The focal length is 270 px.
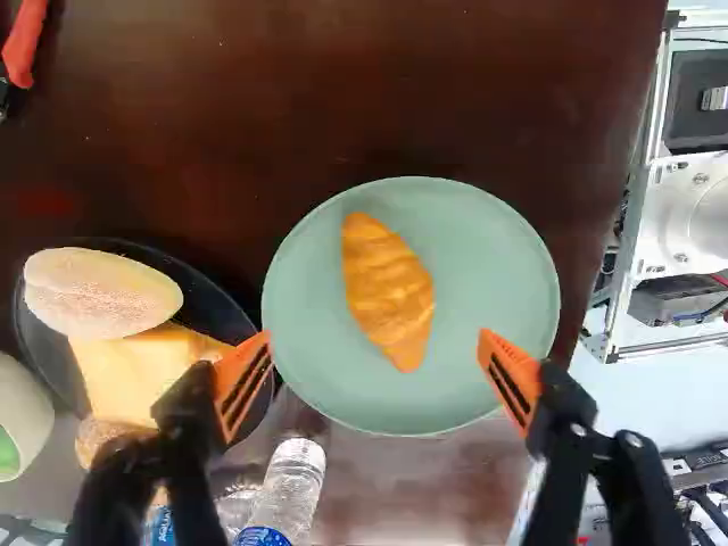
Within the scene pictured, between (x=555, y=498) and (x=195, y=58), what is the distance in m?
0.300

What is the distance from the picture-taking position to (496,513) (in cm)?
36.3

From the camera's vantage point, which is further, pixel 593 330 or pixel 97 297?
pixel 593 330

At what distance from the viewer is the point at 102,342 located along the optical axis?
22.1 cm

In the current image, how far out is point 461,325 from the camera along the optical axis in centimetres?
24.9

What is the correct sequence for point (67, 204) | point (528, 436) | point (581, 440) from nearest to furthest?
1. point (581, 440)
2. point (528, 436)
3. point (67, 204)

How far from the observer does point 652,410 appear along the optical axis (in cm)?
127.0

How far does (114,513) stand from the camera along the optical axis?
81mm

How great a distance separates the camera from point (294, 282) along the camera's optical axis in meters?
0.230

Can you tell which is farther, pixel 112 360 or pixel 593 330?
pixel 593 330

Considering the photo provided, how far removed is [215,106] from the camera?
19.2 centimetres

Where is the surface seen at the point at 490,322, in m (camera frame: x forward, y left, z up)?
(0.246, -0.104, -0.035)

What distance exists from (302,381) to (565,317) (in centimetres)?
25.5

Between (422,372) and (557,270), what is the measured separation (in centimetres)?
15.2

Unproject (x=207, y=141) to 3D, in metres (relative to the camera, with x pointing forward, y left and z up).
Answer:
(0.201, 0.125, 0.106)

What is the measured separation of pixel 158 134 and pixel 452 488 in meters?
0.478

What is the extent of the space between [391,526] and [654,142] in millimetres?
654

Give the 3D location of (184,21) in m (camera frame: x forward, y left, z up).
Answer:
(0.171, 0.125, 0.172)

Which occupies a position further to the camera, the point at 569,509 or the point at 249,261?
the point at 249,261

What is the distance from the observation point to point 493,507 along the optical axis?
0.359 metres

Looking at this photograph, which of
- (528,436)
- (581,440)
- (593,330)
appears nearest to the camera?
(581,440)

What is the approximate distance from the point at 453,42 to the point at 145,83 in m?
0.214

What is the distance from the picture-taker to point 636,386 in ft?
3.973
